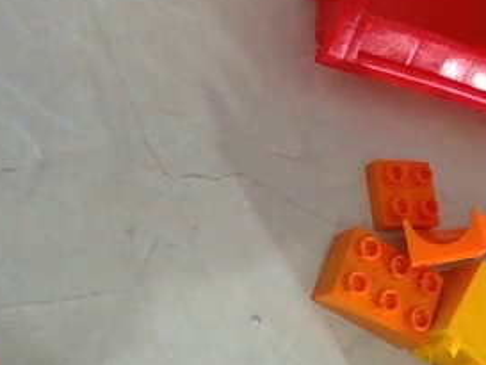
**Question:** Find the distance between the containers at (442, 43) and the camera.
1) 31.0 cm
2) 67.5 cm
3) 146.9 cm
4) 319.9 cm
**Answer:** 1

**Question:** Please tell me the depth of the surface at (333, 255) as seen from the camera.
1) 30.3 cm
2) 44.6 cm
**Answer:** 1

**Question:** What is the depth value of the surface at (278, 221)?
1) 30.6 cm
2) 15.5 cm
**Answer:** 1

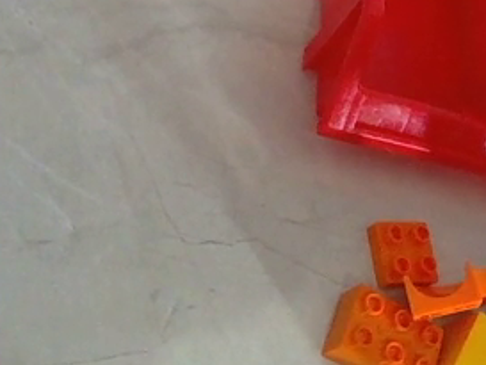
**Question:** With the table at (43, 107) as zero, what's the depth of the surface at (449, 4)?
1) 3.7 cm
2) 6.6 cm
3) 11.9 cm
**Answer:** 3

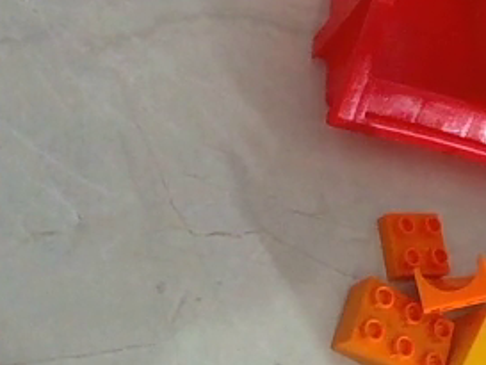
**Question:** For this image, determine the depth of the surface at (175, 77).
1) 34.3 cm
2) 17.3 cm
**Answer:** 1

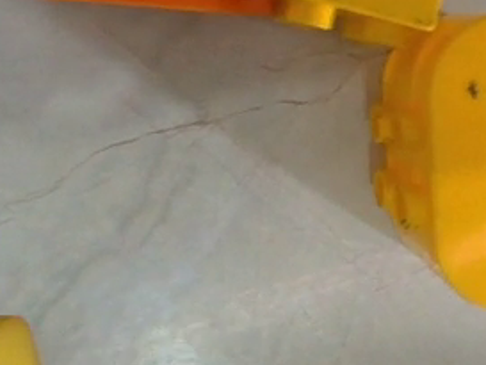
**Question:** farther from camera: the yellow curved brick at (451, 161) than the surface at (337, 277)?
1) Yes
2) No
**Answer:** 2

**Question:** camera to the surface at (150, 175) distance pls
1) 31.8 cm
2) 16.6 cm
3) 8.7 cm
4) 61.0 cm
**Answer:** 2

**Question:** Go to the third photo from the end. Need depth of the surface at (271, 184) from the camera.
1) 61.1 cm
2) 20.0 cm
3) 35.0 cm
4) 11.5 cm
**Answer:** 3

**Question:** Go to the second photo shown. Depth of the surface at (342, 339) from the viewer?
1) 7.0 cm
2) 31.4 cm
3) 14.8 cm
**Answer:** 2

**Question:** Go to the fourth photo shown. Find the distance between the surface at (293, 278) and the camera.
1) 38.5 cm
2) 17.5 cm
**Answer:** 2

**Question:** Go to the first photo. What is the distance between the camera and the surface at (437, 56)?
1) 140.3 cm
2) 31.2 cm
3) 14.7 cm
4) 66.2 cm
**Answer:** 2

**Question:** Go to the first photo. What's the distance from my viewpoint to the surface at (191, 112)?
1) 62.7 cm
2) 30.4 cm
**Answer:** 2

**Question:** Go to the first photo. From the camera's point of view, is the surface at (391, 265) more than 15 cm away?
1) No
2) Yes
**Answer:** 2

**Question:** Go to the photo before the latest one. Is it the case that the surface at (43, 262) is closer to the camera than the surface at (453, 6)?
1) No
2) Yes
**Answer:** 2

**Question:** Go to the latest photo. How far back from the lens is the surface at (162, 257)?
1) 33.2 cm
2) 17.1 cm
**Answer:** 2

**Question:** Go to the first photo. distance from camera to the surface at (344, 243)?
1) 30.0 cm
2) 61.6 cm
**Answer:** 1

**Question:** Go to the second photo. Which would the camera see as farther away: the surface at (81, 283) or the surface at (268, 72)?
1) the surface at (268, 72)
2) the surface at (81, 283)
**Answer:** 1

